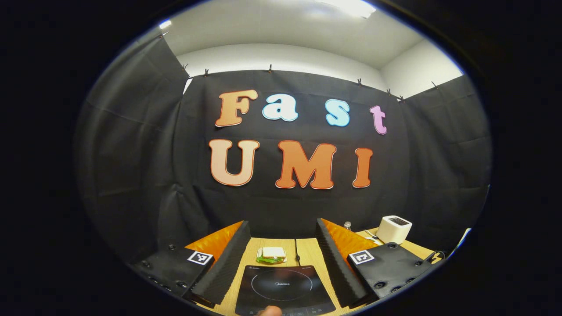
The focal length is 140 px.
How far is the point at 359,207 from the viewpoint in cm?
79.6

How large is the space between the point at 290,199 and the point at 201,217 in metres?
0.577

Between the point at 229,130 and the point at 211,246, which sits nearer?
the point at 211,246

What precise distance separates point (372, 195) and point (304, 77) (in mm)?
1179

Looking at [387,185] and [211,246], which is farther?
[387,185]

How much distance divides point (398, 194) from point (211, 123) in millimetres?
1564

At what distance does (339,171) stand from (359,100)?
723mm

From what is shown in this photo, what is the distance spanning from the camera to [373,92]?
0.970m

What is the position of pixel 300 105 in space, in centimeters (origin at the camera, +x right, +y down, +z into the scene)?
(14.0, -42.9, 90.4)

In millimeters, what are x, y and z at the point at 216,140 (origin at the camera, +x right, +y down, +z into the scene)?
(-400, -133, 809)

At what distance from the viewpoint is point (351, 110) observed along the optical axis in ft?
3.008

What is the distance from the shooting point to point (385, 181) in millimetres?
835

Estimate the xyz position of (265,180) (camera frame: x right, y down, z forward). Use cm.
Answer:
(-8.5, 13.4, 78.1)

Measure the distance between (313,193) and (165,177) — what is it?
86.6 cm

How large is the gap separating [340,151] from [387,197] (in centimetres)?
59.2

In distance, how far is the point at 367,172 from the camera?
83.6cm

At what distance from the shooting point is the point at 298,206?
0.763 meters

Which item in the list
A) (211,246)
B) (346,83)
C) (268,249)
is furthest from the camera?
(346,83)

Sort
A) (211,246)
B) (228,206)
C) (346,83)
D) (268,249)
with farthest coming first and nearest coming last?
(346,83), (228,206), (268,249), (211,246)

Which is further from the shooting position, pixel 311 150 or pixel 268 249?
pixel 311 150

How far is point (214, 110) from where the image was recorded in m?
0.864

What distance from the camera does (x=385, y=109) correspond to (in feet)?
3.076

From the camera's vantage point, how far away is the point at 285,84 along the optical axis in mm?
945
